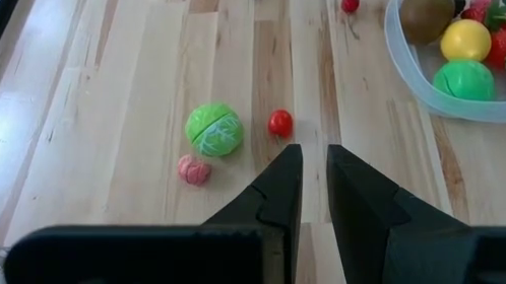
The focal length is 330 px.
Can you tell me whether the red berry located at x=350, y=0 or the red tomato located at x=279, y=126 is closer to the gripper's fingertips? the red tomato
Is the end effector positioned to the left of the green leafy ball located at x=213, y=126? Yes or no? no
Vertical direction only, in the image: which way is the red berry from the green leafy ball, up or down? up
